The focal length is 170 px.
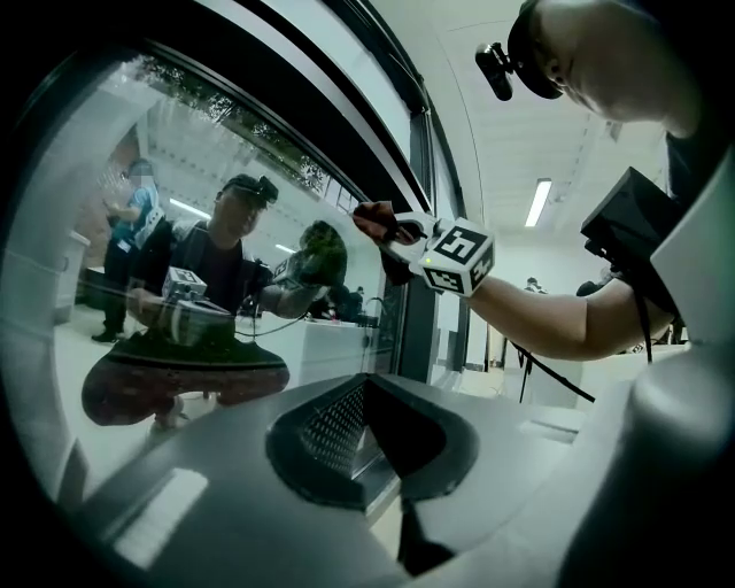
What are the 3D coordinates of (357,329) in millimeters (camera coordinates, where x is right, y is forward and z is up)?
(-28, 425, -91)

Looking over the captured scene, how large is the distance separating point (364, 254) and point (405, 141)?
0.597m

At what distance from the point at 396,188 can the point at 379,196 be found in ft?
0.159

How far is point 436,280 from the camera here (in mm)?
227

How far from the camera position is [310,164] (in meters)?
0.282

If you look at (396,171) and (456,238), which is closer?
(456,238)

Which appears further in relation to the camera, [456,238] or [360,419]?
[456,238]

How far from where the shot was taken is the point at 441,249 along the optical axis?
0.664 ft

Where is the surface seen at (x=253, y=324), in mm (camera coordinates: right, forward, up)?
(-173, 230, -48)

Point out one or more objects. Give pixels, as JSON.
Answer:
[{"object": "glass", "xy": [172, 229]}]

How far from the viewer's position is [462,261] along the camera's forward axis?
0.181 metres

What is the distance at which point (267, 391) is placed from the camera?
23.7 centimetres

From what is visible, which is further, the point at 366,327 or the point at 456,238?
the point at 366,327

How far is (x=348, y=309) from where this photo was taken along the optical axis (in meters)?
0.400

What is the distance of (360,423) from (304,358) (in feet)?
0.805

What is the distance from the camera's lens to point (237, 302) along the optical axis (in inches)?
8.35

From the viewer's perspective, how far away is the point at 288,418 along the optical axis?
2.20 inches

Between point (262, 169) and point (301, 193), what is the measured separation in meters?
0.081
